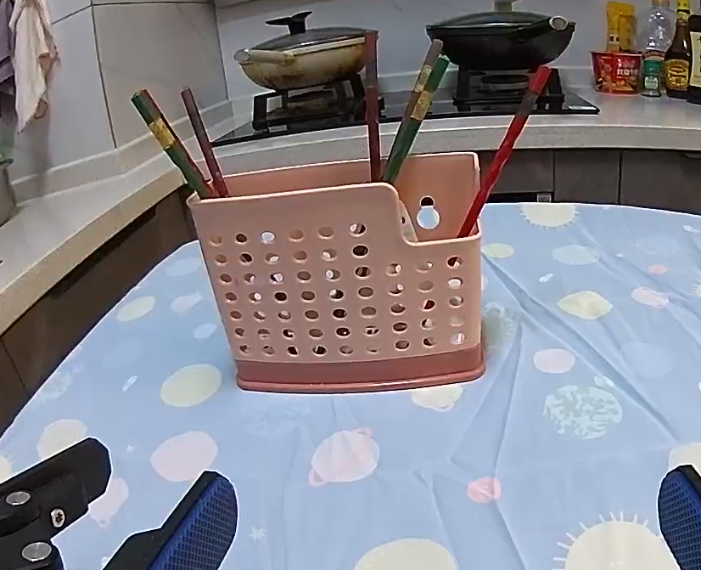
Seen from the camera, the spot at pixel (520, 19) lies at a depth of 92.6 cm.
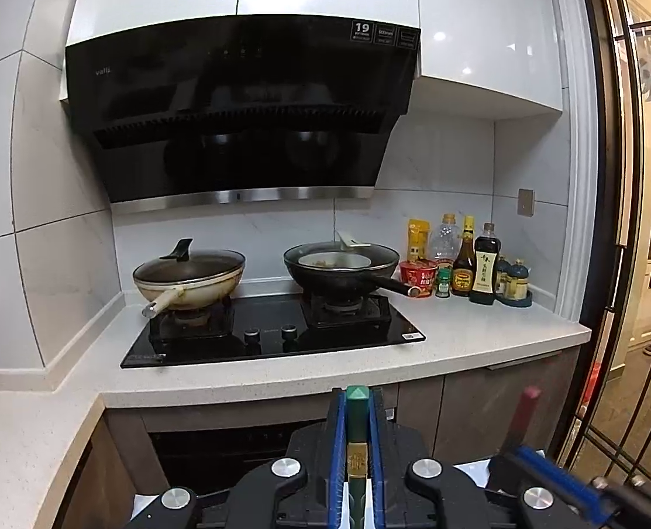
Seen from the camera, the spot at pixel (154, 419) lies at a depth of 66.9 cm.
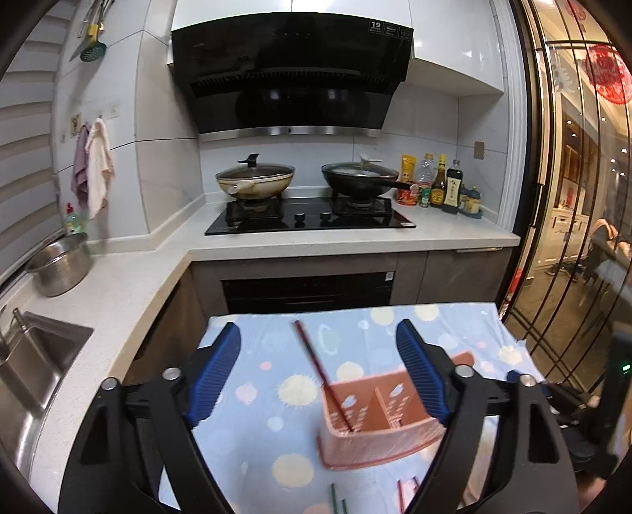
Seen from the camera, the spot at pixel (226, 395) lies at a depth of 32.3 cm.
